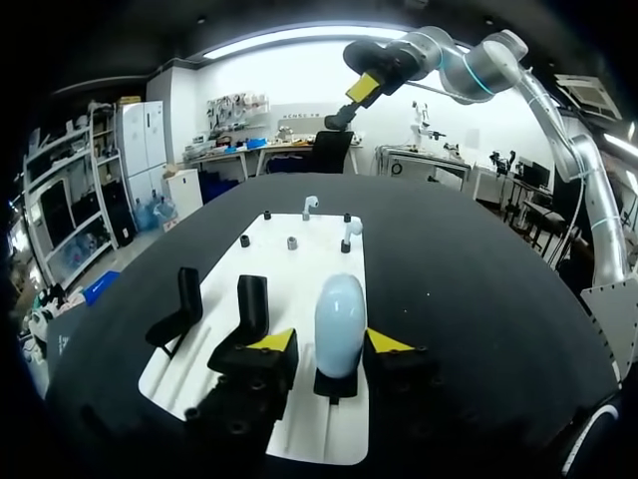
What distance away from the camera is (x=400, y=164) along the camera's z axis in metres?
2.50

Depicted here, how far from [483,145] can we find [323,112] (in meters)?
2.42

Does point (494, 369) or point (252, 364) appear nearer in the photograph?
point (252, 364)

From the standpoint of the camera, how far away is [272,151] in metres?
2.36

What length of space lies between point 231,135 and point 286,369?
3626mm

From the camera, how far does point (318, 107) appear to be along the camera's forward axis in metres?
2.45

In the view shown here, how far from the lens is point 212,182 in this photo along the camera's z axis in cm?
269.9

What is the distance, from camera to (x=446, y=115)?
85.43 inches

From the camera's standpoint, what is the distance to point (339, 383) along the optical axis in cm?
8.9

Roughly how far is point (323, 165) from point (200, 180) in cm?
194.4

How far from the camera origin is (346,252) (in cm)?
23.1

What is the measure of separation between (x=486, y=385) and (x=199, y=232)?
0.41 meters

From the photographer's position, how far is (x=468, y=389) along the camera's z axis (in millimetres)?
100

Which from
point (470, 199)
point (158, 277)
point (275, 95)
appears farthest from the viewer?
point (275, 95)

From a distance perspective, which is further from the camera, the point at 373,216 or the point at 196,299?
the point at 373,216

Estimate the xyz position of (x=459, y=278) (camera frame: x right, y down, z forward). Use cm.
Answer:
(14.2, 3.1, 20.7)

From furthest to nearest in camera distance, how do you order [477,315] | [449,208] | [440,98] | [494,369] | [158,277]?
[440,98], [449,208], [158,277], [477,315], [494,369]

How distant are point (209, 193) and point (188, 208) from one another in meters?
0.39

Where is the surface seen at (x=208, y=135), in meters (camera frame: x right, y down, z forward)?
(-2.115, -1.965, 2.708)

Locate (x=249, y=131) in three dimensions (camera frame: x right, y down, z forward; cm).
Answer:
(-128.8, -184.1, 266.9)

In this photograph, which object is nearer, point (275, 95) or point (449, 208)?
point (449, 208)

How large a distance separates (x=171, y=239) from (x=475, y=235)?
0.51m

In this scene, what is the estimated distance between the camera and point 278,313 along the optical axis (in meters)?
0.16
